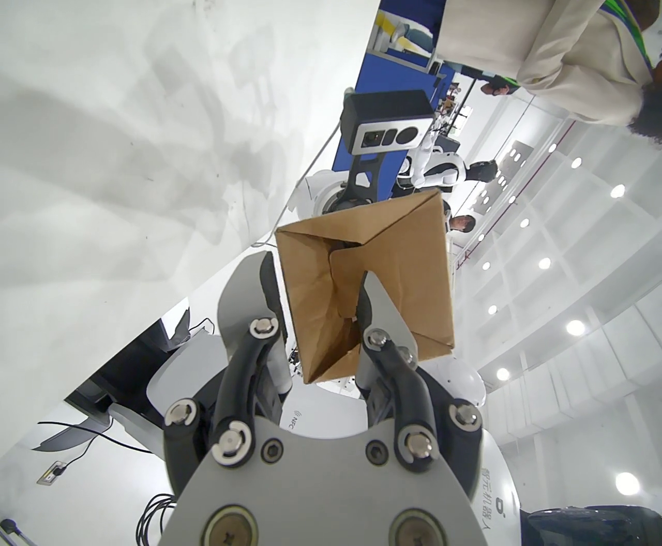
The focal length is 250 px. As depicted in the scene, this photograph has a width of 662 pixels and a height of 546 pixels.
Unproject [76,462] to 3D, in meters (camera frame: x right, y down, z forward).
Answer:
(-1.233, 0.917, 1.107)

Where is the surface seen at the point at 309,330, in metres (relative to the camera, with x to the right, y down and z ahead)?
(-0.006, 0.026, 0.127)

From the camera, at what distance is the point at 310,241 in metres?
0.125

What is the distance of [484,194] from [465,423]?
745.9 cm

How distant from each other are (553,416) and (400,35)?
525.9 cm

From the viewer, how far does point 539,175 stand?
5247 millimetres

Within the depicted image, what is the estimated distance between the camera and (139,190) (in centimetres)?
19.1

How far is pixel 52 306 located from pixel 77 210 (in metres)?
0.074

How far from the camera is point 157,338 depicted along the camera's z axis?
0.752m

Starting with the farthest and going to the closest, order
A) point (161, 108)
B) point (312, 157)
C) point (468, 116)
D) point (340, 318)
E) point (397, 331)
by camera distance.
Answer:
point (468, 116) > point (312, 157) > point (161, 108) > point (340, 318) > point (397, 331)

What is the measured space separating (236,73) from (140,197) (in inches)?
5.71

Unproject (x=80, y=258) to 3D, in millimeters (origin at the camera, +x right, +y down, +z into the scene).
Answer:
(-178, -16, 172)

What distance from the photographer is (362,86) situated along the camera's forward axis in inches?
36.16

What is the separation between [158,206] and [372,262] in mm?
202

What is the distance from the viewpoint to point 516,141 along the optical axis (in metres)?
5.232

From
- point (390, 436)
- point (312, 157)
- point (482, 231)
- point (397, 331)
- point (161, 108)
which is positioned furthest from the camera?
point (482, 231)

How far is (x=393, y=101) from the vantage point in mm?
179

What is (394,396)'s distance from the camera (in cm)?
7.0

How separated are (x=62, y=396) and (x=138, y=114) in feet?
0.816

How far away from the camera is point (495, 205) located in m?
5.928

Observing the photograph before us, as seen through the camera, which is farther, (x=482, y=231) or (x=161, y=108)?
(x=482, y=231)

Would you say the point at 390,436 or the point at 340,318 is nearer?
the point at 390,436
